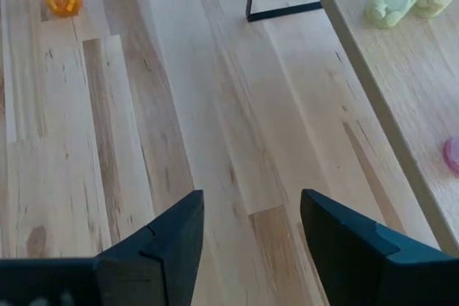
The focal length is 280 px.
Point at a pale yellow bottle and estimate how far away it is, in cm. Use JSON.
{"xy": [387, 12], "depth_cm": 17.5}
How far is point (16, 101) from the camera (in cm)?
29.6
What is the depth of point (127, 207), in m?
0.27
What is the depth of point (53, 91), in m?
0.30
